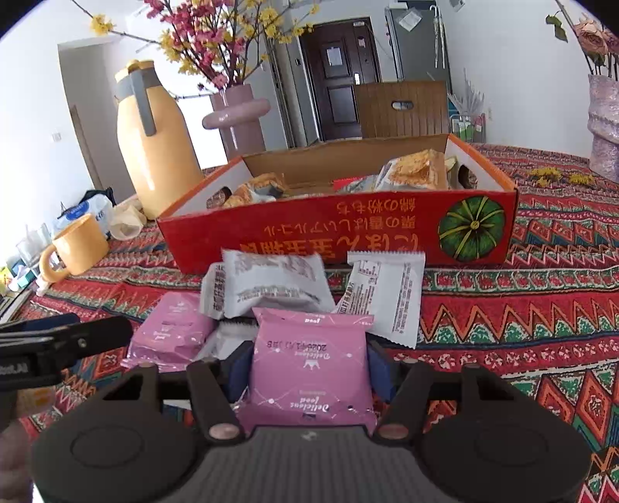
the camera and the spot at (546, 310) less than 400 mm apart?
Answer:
Yep.
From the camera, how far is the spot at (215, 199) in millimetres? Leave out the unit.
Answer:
378
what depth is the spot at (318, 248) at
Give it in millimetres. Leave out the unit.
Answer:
237
